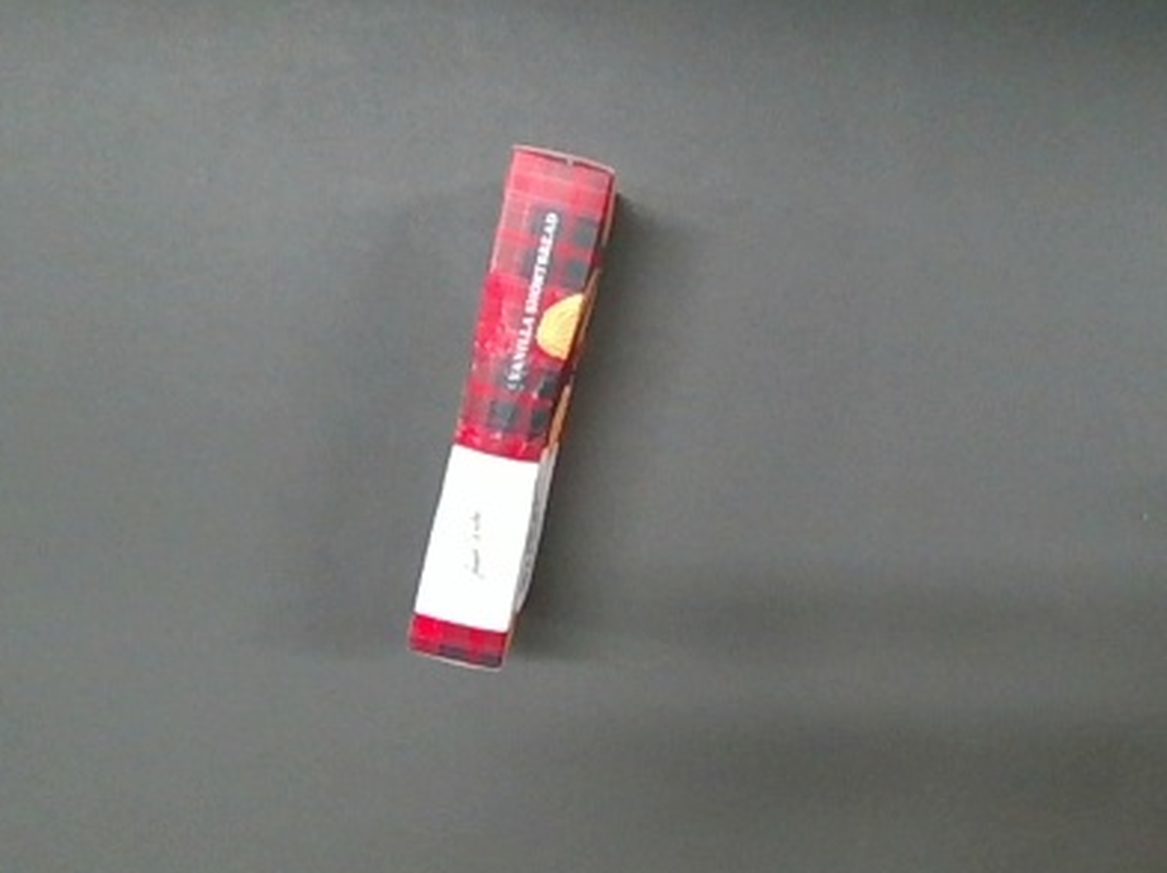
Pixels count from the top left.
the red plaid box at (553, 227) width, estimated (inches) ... 1.6
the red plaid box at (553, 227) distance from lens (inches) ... 17.2
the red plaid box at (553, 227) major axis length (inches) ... 8.7
